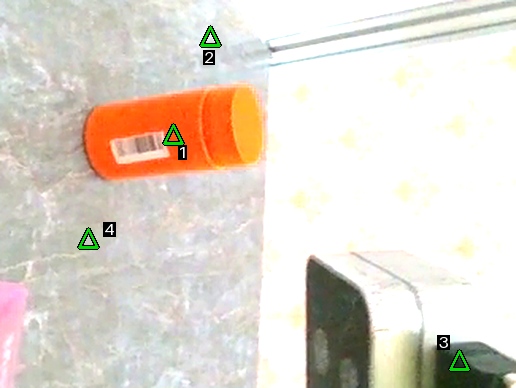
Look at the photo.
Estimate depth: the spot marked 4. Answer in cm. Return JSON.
{"value_cm": 40.4}
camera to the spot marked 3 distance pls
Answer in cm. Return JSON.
{"value_cm": 10.5}
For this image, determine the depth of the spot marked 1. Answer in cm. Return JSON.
{"value_cm": 38.3}
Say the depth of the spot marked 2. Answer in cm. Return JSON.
{"value_cm": 61.5}
